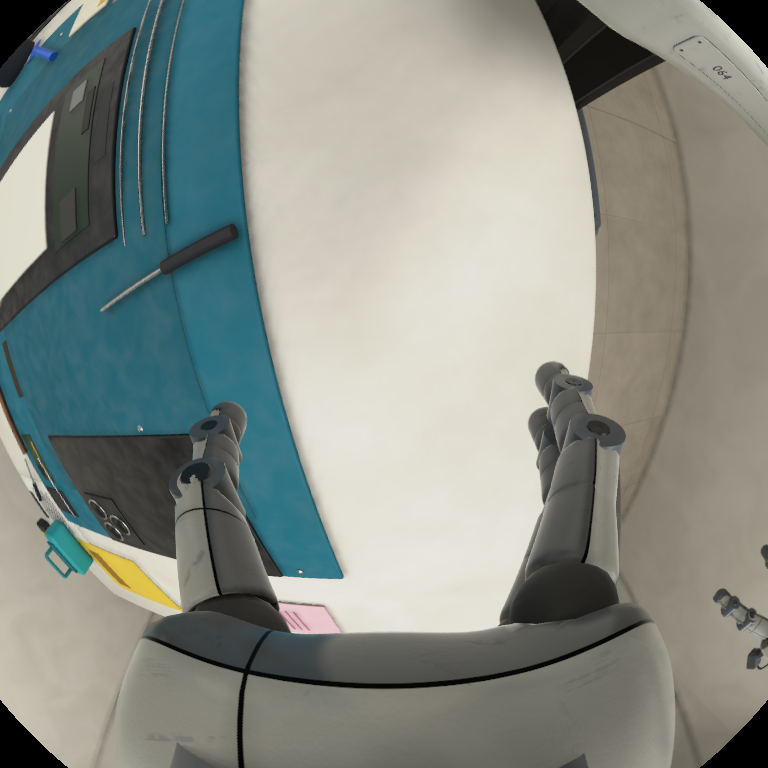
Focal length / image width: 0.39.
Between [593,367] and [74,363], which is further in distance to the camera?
[593,367]

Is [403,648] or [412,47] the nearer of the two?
[403,648]

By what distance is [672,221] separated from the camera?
779 mm

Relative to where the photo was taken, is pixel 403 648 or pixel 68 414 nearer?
pixel 403 648

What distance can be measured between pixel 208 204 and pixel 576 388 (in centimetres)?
35.1

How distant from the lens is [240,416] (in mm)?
123

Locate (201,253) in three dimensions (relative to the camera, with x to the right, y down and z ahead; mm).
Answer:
(-188, -134, 248)

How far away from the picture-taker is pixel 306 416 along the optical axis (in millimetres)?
350

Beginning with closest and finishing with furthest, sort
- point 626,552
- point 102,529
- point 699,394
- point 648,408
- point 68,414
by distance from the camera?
1. point 68,414
2. point 102,529
3. point 699,394
4. point 648,408
5. point 626,552

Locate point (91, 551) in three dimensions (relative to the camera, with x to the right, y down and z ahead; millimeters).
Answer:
(-1089, 624, 600)

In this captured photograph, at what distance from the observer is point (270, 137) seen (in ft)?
0.730

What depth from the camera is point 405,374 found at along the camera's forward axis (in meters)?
0.328

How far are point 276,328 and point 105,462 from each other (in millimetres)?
466

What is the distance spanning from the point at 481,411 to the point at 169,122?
52.7cm

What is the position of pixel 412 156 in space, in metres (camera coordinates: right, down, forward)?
(0.028, -0.225, 0.236)

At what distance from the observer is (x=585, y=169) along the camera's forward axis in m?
0.225

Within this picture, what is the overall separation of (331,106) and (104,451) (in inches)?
24.87

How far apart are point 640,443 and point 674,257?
1029 millimetres

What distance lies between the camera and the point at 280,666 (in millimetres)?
22

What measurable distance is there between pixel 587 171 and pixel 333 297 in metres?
0.333

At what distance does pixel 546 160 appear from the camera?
22.7cm

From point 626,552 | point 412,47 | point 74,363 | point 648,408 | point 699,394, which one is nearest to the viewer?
point 412,47

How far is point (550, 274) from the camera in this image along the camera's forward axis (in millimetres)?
279
